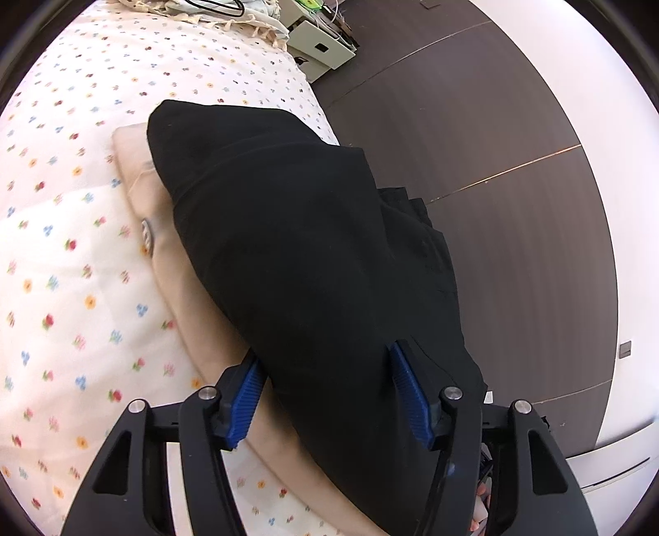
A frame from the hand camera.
- depth at the spot at (x=316, y=410): 0.102 m
- depth at the spot at (x=120, y=375): 0.099 m
- depth at the spot at (x=134, y=257): 0.123 m
- depth at the spot at (x=386, y=151): 1.092 m
- depth at the spot at (x=307, y=415): 0.105 m
- depth at the spot at (x=385, y=175): 1.135 m
- spatial distance the spot at (x=316, y=410) to the spot at (x=386, y=151): 1.231 m
- the spot at (x=115, y=329) depth estimate: 0.105 m
